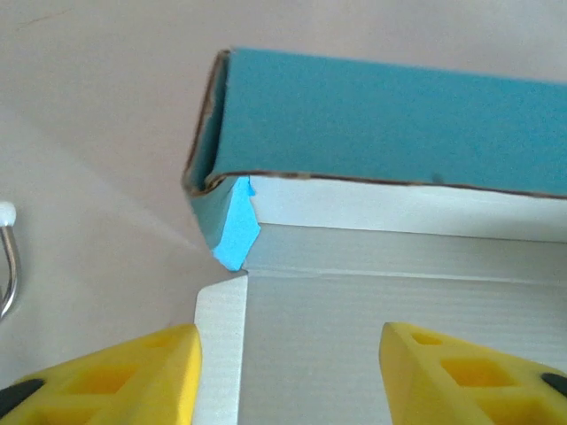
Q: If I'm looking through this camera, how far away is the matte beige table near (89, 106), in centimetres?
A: about 20.4 cm
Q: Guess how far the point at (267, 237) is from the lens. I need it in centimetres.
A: about 18.6 cm
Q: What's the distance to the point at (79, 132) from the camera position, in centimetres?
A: about 19.8 cm
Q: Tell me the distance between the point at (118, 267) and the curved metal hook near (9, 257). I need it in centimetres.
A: about 5.2 cm
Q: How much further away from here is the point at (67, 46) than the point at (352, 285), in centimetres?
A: about 3.6 cm
